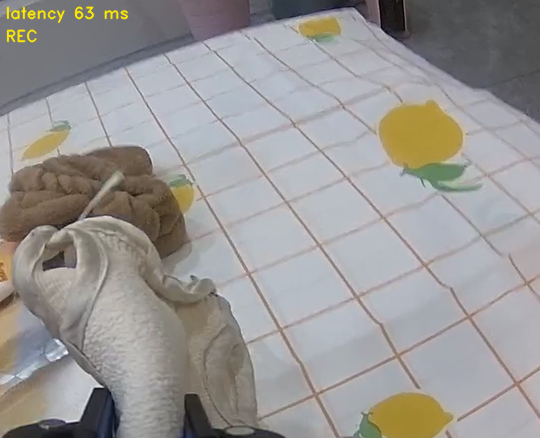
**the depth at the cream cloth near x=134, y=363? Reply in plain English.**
4.8 in.

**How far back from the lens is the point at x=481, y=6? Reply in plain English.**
About 66.4 in.

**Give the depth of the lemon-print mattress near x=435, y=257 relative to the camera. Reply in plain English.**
Roughly 12.4 in.

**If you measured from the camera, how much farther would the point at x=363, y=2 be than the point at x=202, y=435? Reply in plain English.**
Depth difference is 62.1 in.

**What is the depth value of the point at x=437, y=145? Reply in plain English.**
Its depth is about 15.7 in.

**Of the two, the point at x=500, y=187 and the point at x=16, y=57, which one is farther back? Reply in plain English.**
Farther: the point at x=16, y=57

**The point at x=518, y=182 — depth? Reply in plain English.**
It's about 14.1 in away.

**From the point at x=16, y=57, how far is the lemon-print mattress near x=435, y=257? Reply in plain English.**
Around 62.0 in, point to point.

